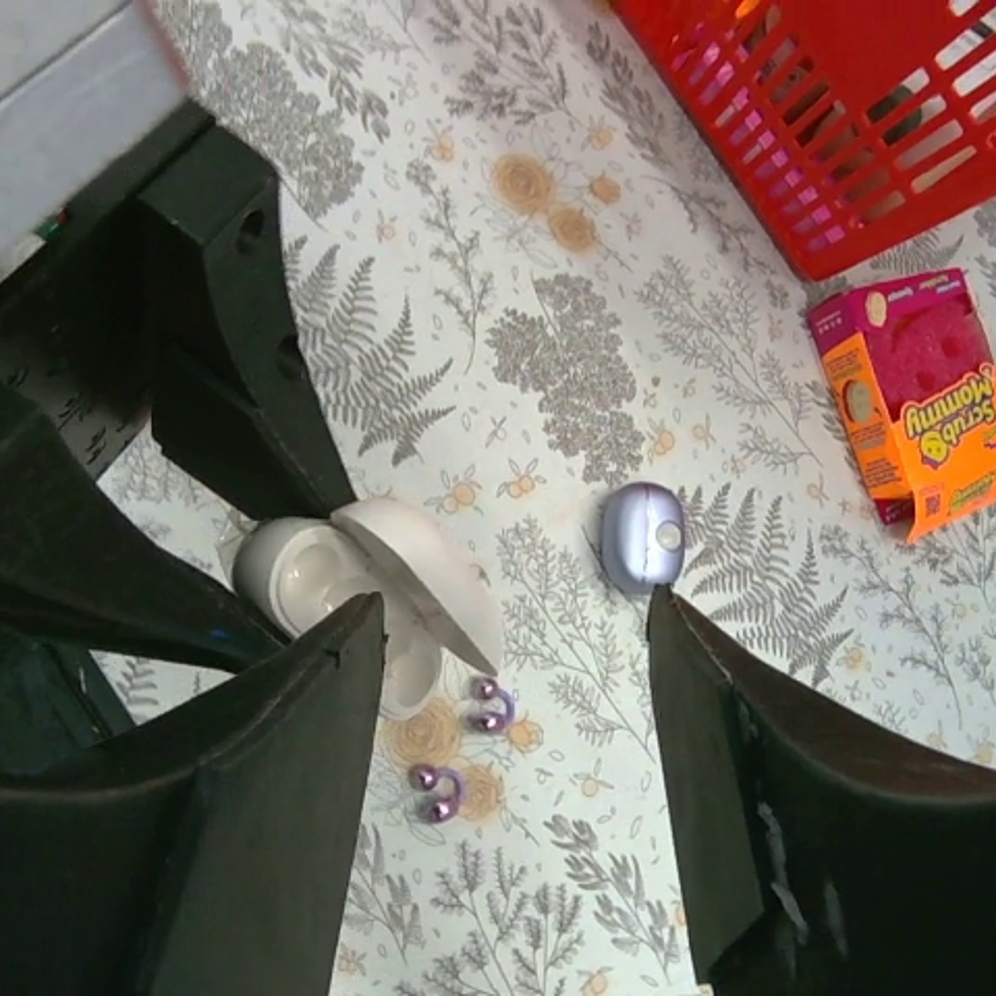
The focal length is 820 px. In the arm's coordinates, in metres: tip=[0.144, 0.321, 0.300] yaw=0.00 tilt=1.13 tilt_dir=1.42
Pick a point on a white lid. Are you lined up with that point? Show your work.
White lid: at (401, 538)
Spot straight below the gripper: (462, 629)
Gap right in the image ≈ -0.017 m
Gap up in the image ≈ 0.018 m
Image right, in the arm's axes = (cos(yaw), sin(yaw)) = (cos(0.00), sin(0.00)) = (1.000, 0.000)
Image up, in the arm's axes = (-sin(yaw), cos(yaw)) = (0.000, 1.000)
Move = gap right × image right + gap up × image up = -0.017 × (1.000, 0.000) + 0.018 × (0.000, 1.000) = (-0.017, 0.018) m
Goal = tip + move = (0.144, 0.321) + (-0.017, 0.018) = (0.127, 0.339) m
Distance to move = √((-0.017)² + 0.018²) = 0.025 m
Lined up (within 0.02 m)? 0.025 ≥ 0.02, so no
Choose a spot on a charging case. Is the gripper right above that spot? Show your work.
Charging case: at (299, 569)
Spot straight below the gripper: (462, 629)
Gap right in the image ≈ -0.038 m
Gap up in the image ≈ 0.011 m
Image right, in the arm's axes = (cos(yaw), sin(yaw)) = (cos(0.00), sin(0.00)) = (1.000, 0.000)
Image up, in the arm's axes = (-sin(yaw), cos(yaw)) = (0.000, 1.000)
Move = gap right × image right + gap up × image up = -0.038 × (1.000, 0.000) + 0.011 × (0.000, 1.000) = (-0.038, 0.011) m
Goal = tip + move = (0.144, 0.321) + (-0.038, 0.011) = (0.106, 0.332) m
Distance to move = √((-0.038)² + 0.011²) = 0.040 m
Lined up (within 0.02 m)? 0.040 ≥ 0.02, so no
